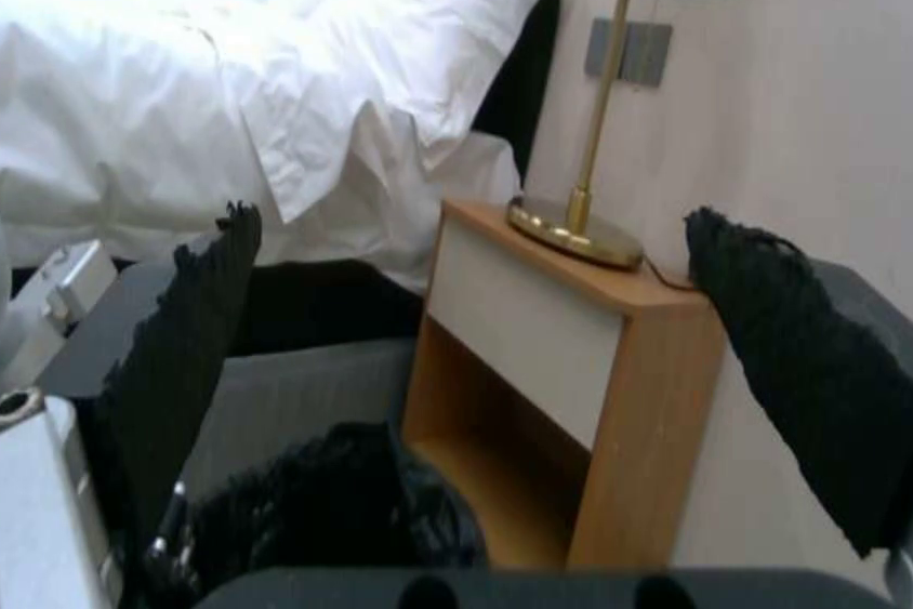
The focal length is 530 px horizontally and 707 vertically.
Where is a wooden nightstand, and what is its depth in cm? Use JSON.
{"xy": [565, 373], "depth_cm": 72.2}
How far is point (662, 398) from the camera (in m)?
0.763
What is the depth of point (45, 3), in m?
0.596
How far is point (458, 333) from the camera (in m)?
0.895
